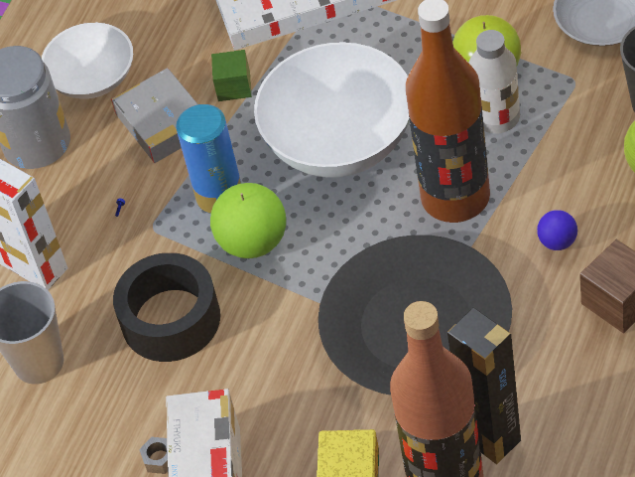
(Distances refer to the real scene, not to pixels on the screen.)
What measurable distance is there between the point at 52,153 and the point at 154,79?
0.14 meters

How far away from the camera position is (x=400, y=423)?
80.39 inches

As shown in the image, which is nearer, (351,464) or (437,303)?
(351,464)

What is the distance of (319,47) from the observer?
8.015 feet

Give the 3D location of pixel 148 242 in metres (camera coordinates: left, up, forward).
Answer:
(0.185, -0.005, 2.396)

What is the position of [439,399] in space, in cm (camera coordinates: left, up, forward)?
(-11.1, -14.7, 199.3)

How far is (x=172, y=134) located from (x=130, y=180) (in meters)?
0.07

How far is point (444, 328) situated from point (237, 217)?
9.78 inches

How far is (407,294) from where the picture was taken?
2.31 meters

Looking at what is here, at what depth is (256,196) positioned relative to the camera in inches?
91.43

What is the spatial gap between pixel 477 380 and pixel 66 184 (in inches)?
24.16

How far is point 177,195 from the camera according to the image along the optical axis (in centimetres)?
243.0

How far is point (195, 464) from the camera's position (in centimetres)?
213.2

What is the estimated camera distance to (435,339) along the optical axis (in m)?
1.95

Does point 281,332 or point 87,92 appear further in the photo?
point 87,92

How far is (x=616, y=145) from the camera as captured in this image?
2396mm

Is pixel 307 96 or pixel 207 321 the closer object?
pixel 207 321
